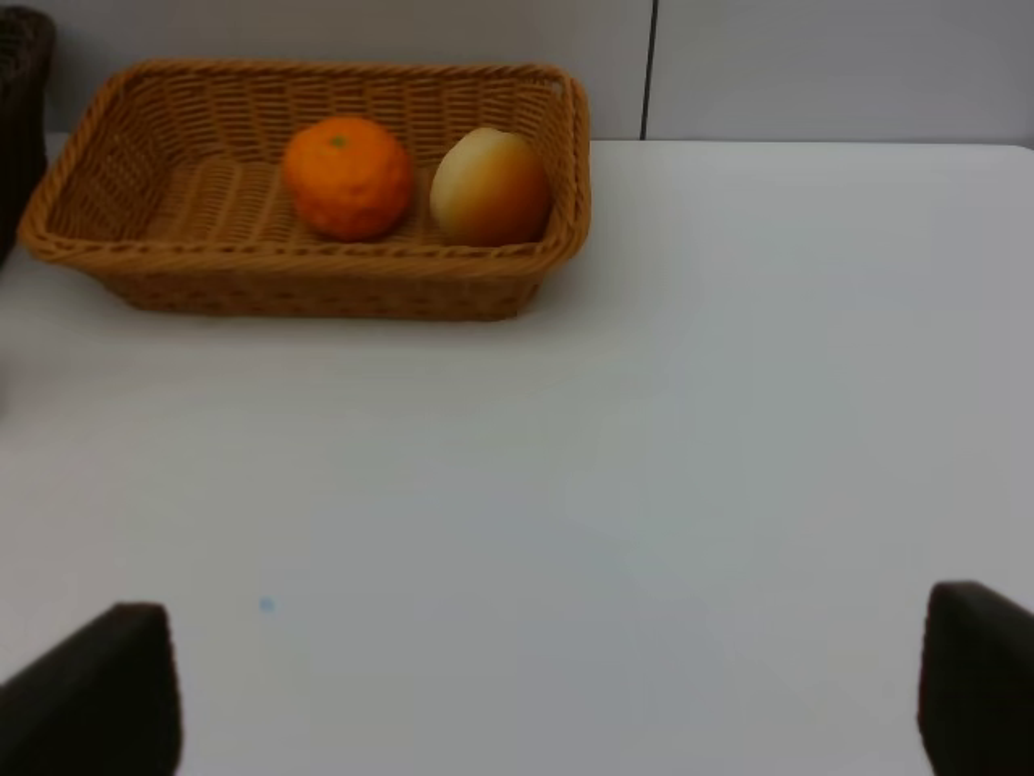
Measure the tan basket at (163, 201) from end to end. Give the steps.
True size ≈ 29.9 cm
Edges: (41, 185), (589, 194)
Size in pixels = √((589 − 41)² + (194 − 185)²) = 548 px
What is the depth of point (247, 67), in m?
0.625
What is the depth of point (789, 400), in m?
0.515
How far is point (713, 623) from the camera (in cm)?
42.3
